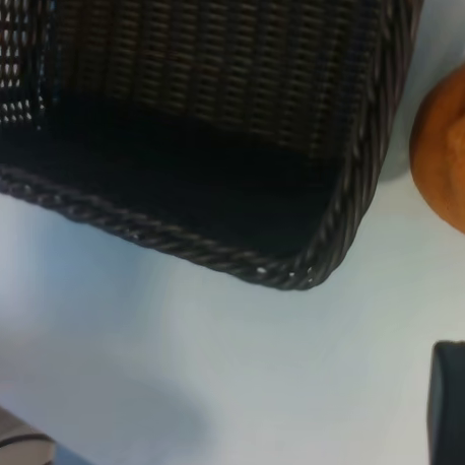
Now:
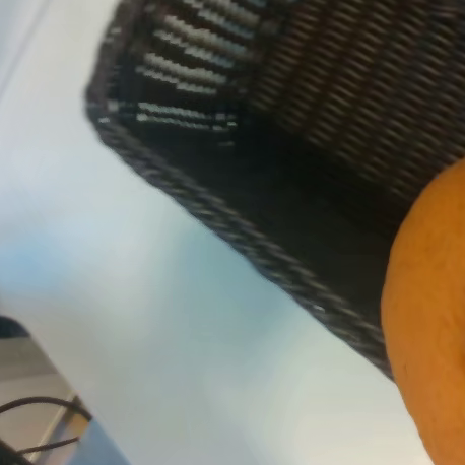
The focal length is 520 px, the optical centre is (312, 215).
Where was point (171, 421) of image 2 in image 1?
[114, 405]
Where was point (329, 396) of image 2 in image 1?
[234, 327]
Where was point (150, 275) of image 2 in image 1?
[51, 284]
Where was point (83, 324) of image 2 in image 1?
[9, 351]
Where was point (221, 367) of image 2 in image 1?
[139, 339]
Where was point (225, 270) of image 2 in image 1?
[113, 254]
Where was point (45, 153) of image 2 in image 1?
out of view
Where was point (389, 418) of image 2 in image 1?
[286, 325]
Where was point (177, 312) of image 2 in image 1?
[85, 307]
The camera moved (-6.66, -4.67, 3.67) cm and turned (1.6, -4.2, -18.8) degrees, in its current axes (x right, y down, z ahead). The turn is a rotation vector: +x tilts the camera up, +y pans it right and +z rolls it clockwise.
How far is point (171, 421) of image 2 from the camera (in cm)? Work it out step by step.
Same point in image 1: (114, 405)
Lens distortion: small
With the camera's turn undone = (114, 405) rotated by (-1.6, 4.2, 18.8) degrees = (103, 349)
Disparity in y = 349 − 421 = -72 px
Pixels from centre = 349 − 215 = 134 px
Depth = (focal length × move down − pixels from centre × move ahead) ÷ disparity = (520 × (-4.67) − 134 × 3.67) ÷ (-72) = (-2428.4 − 491.78) ÷ (-72) = -2920.18 ÷ (-72) = 40.6 cm
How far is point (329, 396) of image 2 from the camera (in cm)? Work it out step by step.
Same point in image 1: (234, 327)
Lens distortion: small
With the camera's turn undone = (234, 327) rotated by (-1.6, 4.2, 18.8) degrees = (238, 316)
Disparity in x = 238 − 329 = -91 px
Pixels from centre = 238 − 312 = -74 px
Depth = (focal length × move right − pixels from centre × move ahead) ÷ disparity = (520 × (-6.66) − (-74) × 3.67) ÷ (-91) = (-3463.2 − (-271.58)) ÷ (-91) = -3191.62 ÷ (-91) = 35.1 cm
